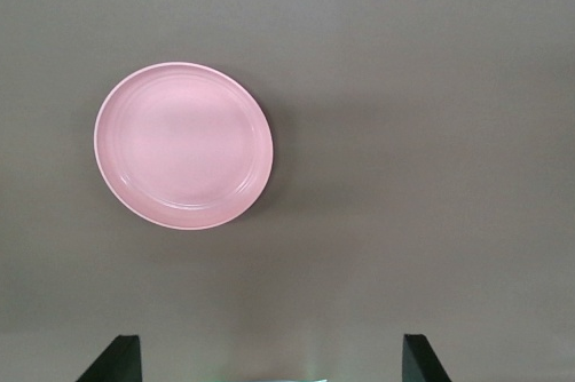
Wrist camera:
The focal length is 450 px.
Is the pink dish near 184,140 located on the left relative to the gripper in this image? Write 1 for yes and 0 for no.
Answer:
1
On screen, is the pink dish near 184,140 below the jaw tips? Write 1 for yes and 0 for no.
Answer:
0
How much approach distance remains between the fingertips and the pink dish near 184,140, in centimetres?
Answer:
Roughly 36 centimetres
